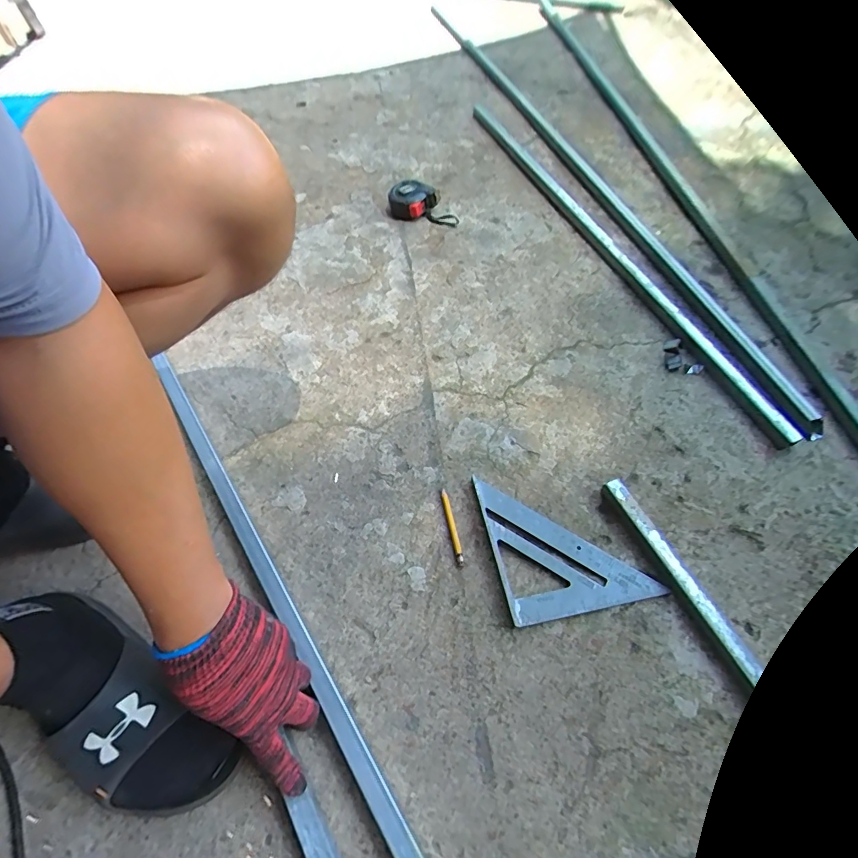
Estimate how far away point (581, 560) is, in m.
0.50
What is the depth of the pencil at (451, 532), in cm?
52.1
